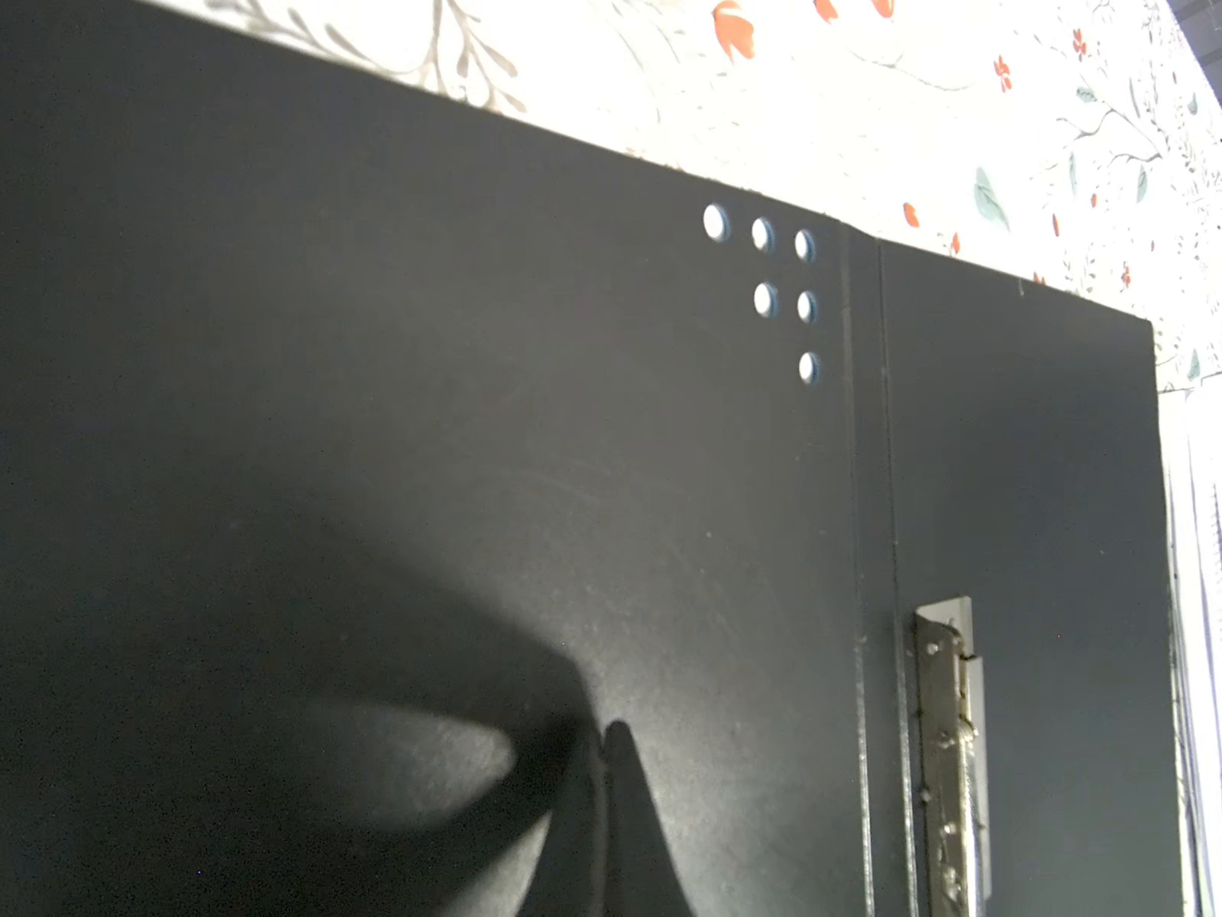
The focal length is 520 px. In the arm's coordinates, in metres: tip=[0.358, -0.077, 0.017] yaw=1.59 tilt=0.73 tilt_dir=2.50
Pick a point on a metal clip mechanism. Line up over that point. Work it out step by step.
Metal clip mechanism: pixel (948, 663)
Spot straight below the gripper: (590, 752)
Offset right in the picture ≈ 0.111 m
Offset up in the picture ≈ 0.001 m
Picture right, in the arm's axes = (cos(yaw), sin(yaw)) = (cos(1.59), sin(1.59)) = (-0.019, 1.000)
Picture up, in the arm's axes = (-sin(yaw), cos(yaw)) = (-1.000, -0.019)
Move = offset right * picture right + offset up * picture up = 0.111 * (-0.019, 1.000) + 0.001 * (-1.000, -0.019) = (-0.003, 0.111) m
Target = tip + move = (0.358, -0.077) + (-0.003, 0.111) = (0.355, 0.034) m
Distance to move = sqrt((-0.003)^2 + 0.111^2) = 0.111 m
Lined up already (within 0.02 m)? 0.111 >= 0.02, so no
